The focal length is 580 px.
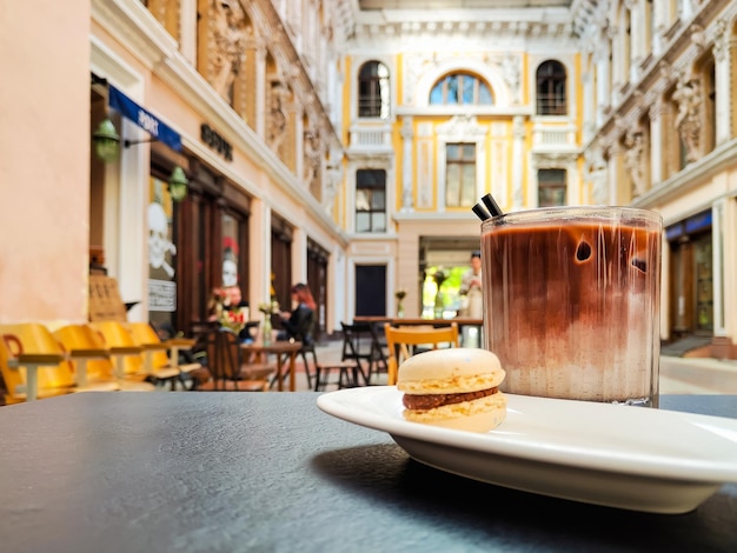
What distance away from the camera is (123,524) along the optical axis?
1.07ft

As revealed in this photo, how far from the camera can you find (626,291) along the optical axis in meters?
0.78

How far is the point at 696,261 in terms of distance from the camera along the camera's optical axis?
12.1 metres

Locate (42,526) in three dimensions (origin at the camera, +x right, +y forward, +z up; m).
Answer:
(-0.18, 0.32, -0.14)

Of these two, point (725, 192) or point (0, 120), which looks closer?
point (0, 120)

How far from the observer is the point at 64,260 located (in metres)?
4.16

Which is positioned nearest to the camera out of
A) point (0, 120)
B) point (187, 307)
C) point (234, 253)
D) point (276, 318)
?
point (0, 120)

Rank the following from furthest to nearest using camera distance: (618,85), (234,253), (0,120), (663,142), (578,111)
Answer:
(578,111)
(618,85)
(663,142)
(234,253)
(0,120)

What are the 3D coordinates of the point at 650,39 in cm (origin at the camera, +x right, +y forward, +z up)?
(667, 1382, 561)

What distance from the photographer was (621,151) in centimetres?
1602

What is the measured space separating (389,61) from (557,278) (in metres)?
20.4

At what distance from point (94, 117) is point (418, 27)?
15.6 metres

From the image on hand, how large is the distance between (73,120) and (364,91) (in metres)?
16.8

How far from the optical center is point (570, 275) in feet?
2.55

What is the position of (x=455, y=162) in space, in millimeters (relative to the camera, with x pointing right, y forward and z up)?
(2972, 20078, 3903)

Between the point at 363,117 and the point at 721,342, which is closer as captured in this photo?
the point at 721,342

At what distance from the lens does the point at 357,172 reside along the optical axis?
2002cm

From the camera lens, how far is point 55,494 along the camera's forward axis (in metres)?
0.38

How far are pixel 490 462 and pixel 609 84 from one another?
18.8 meters

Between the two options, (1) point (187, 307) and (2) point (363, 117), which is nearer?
(1) point (187, 307)

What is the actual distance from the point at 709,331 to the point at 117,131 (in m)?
11.0

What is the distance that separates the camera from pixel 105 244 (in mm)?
5688

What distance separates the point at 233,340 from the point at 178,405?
13.5 ft
